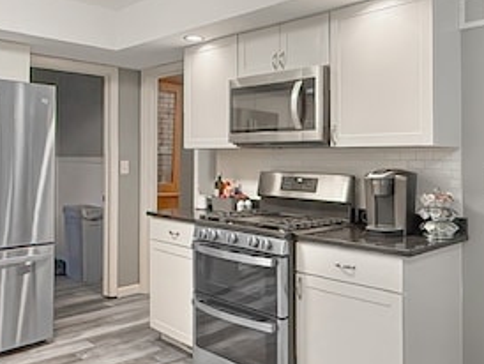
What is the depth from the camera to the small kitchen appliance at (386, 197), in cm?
265.6
